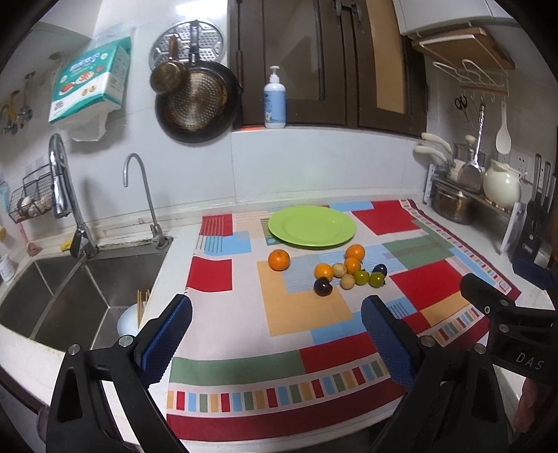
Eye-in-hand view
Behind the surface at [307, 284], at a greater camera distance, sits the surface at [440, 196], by 21.8 centimeters.
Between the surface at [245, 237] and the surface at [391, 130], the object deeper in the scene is the surface at [391, 130].
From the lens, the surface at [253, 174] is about 56.0 centimeters away.
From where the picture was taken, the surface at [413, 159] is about 61.1 centimeters away.
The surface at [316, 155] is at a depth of 56.3 centimeters.
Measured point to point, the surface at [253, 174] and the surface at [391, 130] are 51.8 centimeters apart.
